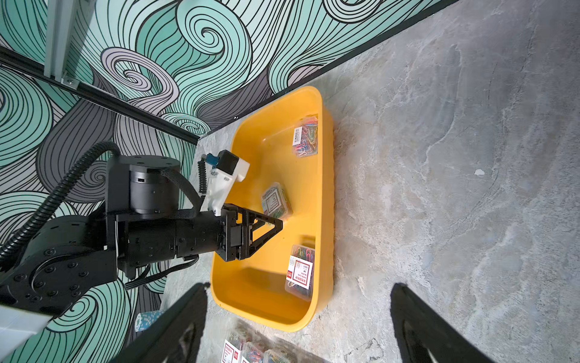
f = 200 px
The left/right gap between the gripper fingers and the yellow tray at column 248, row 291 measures 8.9 centimeters left.
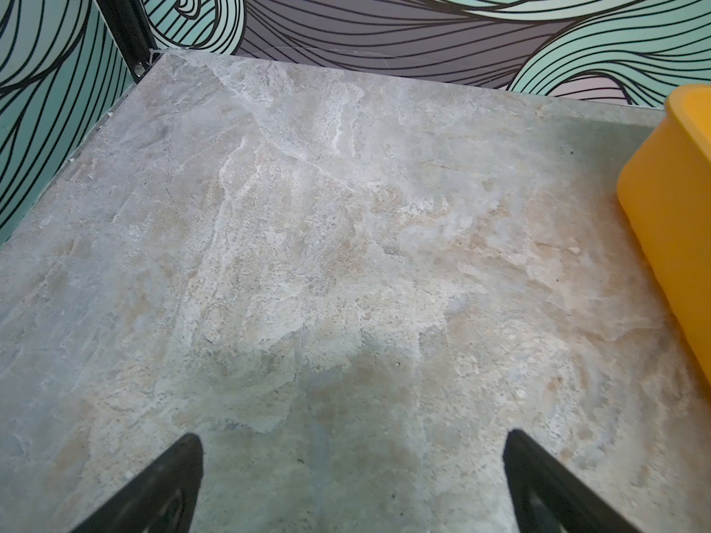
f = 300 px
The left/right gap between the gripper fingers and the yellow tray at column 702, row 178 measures 20.3 centimeters right.
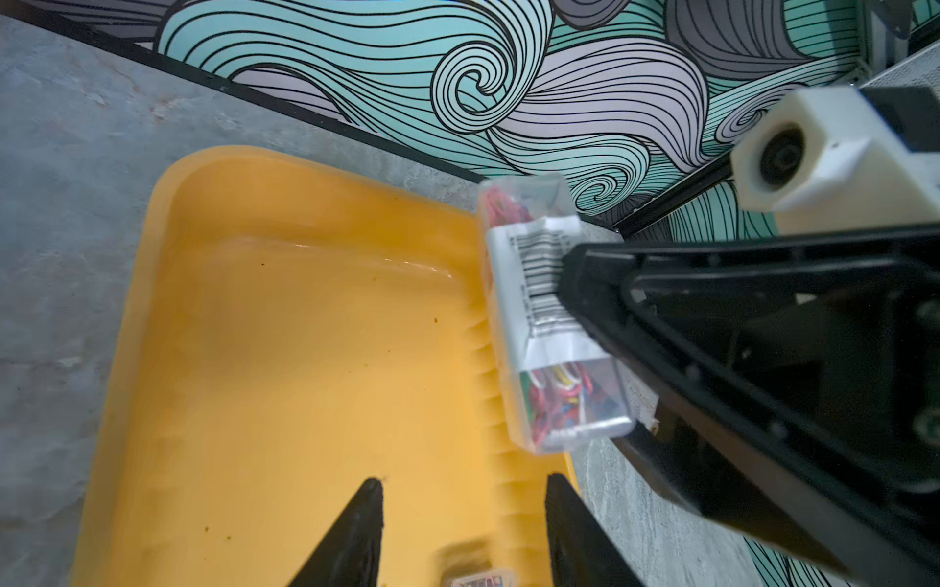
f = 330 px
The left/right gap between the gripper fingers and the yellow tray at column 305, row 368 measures 10.9 centimeters left.
